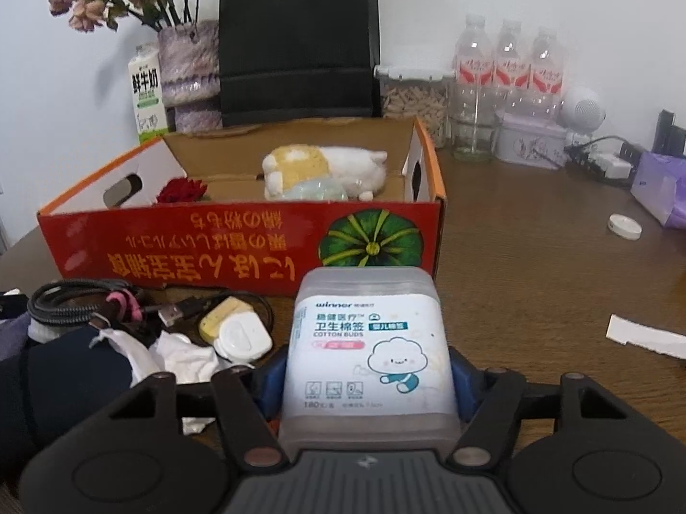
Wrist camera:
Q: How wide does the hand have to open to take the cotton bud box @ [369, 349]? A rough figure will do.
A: roughly 49 mm
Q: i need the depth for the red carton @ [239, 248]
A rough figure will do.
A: roughly 208 mm
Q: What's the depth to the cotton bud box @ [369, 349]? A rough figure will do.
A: roughly 104 mm
